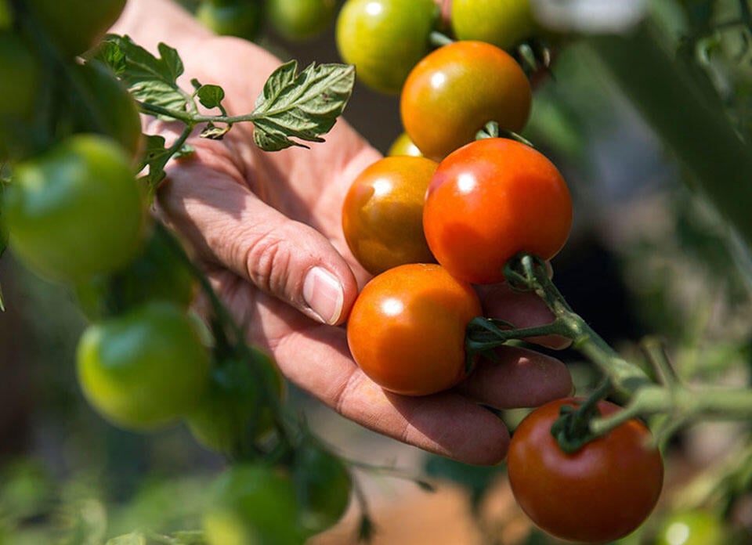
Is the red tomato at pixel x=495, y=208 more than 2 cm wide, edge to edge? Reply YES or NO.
YES
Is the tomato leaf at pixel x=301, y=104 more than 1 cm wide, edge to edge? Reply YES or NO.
YES
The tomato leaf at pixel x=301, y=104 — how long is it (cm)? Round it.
3
